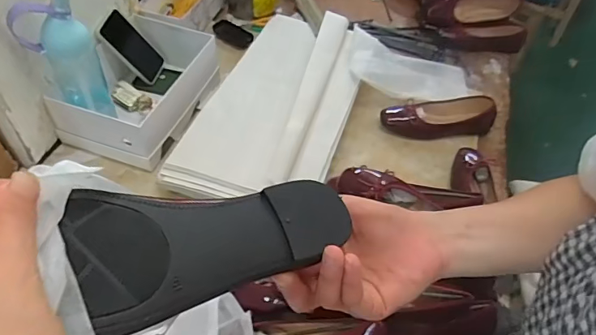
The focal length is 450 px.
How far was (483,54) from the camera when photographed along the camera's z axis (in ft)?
3.995

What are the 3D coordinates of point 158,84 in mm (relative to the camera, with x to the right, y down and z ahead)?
(-318, -189, 1038)

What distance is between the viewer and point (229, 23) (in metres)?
1.172

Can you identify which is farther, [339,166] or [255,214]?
[339,166]

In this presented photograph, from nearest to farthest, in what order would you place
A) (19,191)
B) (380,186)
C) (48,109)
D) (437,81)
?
(19,191) → (380,186) → (48,109) → (437,81)

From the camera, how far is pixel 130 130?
79.2 cm

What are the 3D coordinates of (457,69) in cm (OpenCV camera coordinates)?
(40.7, -25.0, 114.2)

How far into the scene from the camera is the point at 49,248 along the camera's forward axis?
0.670ft

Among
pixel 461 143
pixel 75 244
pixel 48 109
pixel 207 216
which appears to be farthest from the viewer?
pixel 461 143

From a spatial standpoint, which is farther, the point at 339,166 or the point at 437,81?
the point at 437,81

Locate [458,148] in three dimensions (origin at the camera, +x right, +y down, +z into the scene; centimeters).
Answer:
(34.5, -4.0, 96.7)

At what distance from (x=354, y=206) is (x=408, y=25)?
1.100 m

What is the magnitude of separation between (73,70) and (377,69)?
0.619m

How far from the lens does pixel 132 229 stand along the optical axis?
0.793 feet

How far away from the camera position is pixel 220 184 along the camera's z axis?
0.791m

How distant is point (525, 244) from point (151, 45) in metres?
0.927

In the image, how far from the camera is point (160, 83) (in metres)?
1.042

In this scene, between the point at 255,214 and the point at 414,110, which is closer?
the point at 255,214

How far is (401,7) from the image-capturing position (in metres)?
1.355

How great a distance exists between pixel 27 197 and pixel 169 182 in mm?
623

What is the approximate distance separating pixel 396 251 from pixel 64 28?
65.3 centimetres

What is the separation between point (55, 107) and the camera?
0.832 m

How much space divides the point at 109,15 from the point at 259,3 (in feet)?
1.380
